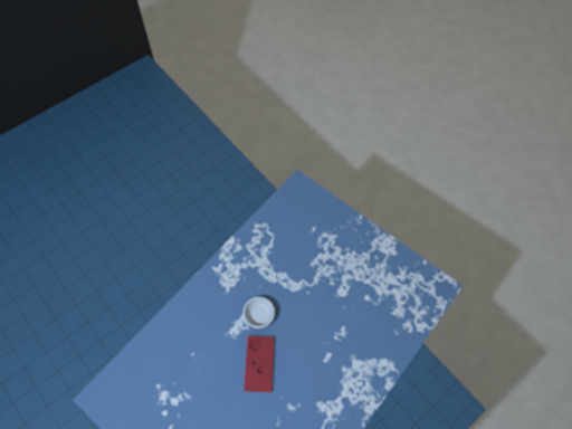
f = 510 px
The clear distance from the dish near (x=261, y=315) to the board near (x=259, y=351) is 1.5 centimetres.
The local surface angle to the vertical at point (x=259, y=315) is 90°.
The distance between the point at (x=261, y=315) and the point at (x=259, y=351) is 7.3 centimetres.
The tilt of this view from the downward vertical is 28°.
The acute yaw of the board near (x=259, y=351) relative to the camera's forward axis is 1°.
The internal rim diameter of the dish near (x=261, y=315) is 5.6 centimetres.
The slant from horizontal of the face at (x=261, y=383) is 0°.
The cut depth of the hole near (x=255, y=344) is 0.5 centimetres.
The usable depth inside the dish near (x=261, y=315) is 2.4 centimetres.
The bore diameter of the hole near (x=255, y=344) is 2.4 centimetres.
